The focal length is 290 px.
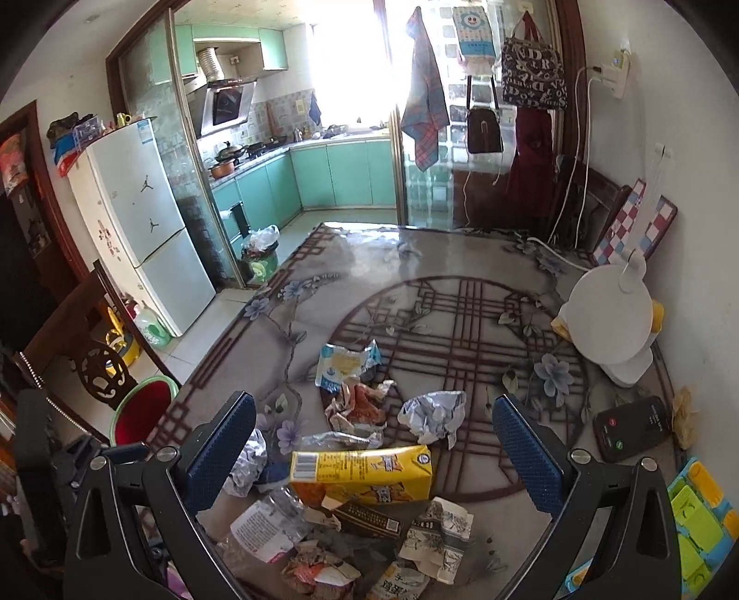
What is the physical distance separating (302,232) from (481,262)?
2.251 m

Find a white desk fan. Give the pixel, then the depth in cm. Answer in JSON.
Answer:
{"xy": [610, 319], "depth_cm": 33.1}

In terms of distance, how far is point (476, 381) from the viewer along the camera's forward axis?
1.264 feet

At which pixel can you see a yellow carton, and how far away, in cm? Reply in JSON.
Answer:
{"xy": [365, 476], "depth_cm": 22.2}

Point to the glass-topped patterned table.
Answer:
[462,296]

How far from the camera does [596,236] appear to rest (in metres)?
0.624

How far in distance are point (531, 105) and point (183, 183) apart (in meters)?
2.030

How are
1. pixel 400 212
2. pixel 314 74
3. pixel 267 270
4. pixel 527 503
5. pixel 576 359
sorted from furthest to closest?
pixel 314 74
pixel 267 270
pixel 400 212
pixel 576 359
pixel 527 503

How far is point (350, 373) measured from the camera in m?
0.416

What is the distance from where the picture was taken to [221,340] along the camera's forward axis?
1.668 ft

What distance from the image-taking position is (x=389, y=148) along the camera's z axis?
90.44 inches

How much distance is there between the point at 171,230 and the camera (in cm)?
146.1

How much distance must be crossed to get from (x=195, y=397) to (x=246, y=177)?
87.41 inches

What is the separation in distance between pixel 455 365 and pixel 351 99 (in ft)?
10.273

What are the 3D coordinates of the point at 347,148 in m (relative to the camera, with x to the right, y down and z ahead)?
(-0.223, -1.567, 2.387)

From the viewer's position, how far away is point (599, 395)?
1.051 feet

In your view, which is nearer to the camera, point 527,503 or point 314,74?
point 527,503

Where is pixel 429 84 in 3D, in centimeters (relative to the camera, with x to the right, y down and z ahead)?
(21.2, -82.4, 76.6)

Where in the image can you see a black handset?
[633,429]

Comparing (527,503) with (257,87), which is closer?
(527,503)

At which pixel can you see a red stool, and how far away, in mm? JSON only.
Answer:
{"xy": [143, 411], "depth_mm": 548}

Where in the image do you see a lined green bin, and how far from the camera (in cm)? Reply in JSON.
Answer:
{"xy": [261, 259], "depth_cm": 185.8}

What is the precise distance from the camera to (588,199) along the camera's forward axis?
2.168ft
